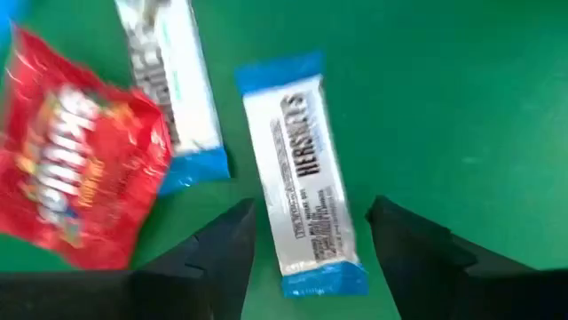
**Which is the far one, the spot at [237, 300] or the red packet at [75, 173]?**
The red packet at [75, 173] is further away.

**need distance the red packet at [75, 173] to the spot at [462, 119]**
That's roughly 0.152 metres.

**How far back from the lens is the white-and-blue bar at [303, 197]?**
I'd say 0.117 metres.

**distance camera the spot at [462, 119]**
Close to 0.116 metres.

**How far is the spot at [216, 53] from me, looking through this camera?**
Its depth is about 0.122 metres.

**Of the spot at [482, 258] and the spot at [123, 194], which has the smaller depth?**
The spot at [482, 258] is in front.

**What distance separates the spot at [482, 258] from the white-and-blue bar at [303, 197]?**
Around 0.066 metres, point to point.

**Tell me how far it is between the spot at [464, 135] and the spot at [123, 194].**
Looks like 0.136 metres.

